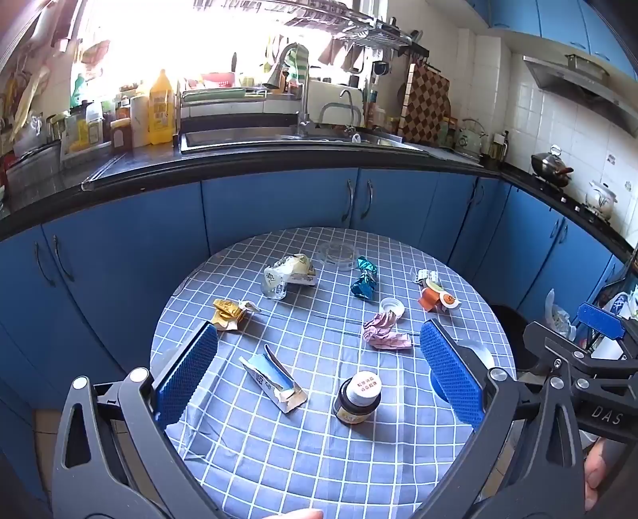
[request] Tell me which of the orange packet at (437, 298) and the surface at (487, 222) sits nearer to the lens.
[reply] Checking the orange packet at (437, 298) against the surface at (487, 222), the one with less depth is the orange packet at (437, 298).
[request] Report the depth value at the surface at (506, 113).
[reply] The surface at (506, 113) lies at roughly 1224mm from the camera.
[request] From this vantage point, how far off is the blue checked cloth at (279, 459)?
[reply] The distance from the camera to the blue checked cloth at (279, 459) is 185mm.
[request] Where along the depth axis is the teal foil wrapper at (364, 278), counting from the camera?
[reply] Along the camera's viewing axis, the teal foil wrapper at (364, 278) is 408mm out.
[request] What's the camera depth reading for the yellow wrapper at (228, 313)?
[reply] The yellow wrapper at (228, 313) appears at a camera distance of 330mm.
[request] Tell me the distance from the viewpoint to the small brown bottle at (358, 397).
[reply] The z-distance from the camera to the small brown bottle at (358, 397) is 197mm.
